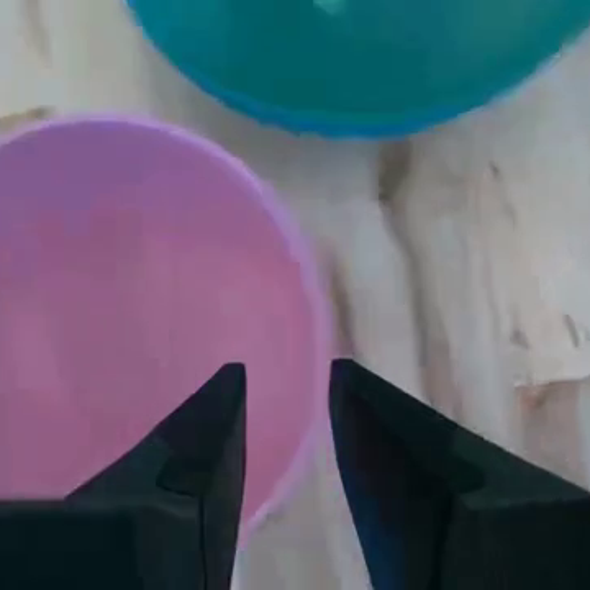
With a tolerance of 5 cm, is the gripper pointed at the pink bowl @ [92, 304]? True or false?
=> false
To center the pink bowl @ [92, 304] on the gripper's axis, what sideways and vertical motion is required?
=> left: 3.1 in, down: 1.1 in
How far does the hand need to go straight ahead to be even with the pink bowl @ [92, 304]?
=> 4.6 in
